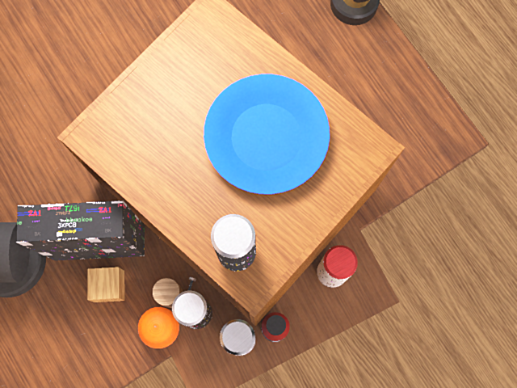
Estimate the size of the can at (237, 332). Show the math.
True size ≈ 5.2 cm
Edge pixels: (237, 319), (237, 355)
Size in pixels = 355 - 319 = 36 px
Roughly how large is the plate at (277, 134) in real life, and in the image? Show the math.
True size ≈ 17.4 cm
Edge pixels: (203, 134), (329, 134)
Size in pixels = 329 - 203 = 126 px
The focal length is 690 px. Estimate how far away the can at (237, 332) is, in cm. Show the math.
Distance from the camera = focal length · true size / size in pixels = 690 · 5.2 / 36 = 99.7 cm
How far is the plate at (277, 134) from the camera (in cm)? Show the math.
Distance from the camera = focal length · true size / size in pixels = 690 · 17.4 / 126 = 95.3 cm
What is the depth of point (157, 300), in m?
1.129
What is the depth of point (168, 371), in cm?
200.1
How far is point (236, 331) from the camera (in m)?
1.044
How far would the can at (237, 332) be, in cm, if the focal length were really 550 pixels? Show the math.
Distance from the camera = focal length · true size / size in pixels = 550 · 5.2 / 36 = 79.4 cm
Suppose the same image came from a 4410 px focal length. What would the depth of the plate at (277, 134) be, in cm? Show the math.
Distance from the camera = focal length · true size / size in pixels = 4410 · 17.4 / 126 = 609.0 cm
